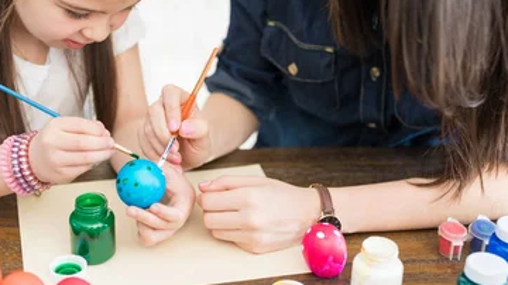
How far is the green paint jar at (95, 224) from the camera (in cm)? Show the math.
Endpoints: (90, 191), (93, 265)
Actual span: about 8.7 cm
Apparent span = sqrt((93 - 90)^2 + (265 - 191)^2) = 74 px
Focal length: about 810 px
Distance from the camera = focal length * actual span / apparent span = 810 * 8.7 / 74 = 95.2 cm
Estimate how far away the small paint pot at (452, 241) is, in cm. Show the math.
Endpoints: (452, 218), (452, 260)
Actual span: about 5.1 cm
Apparent span = 260 - 218 = 42 px
Distance from the camera = focal length * actual span / apparent span = 810 * 5.1 / 42 = 98.4 cm
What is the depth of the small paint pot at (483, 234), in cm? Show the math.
Endpoints: (482, 215), (482, 251)
Actual span: about 4.5 cm
Apparent span = 251 - 215 = 36 px
Distance from the camera = focal length * actual span / apparent span = 810 * 4.5 / 36 = 101.2 cm
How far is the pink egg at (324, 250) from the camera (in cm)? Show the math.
Endpoints: (324, 222), (325, 278)
Actual span: about 6.5 cm
Apparent span = sqrt((325 - 324)^2 + (278 - 222)^2) = 56 px
Distance from the camera = focal length * actual span / apparent span = 810 * 6.5 / 56 = 94.0 cm
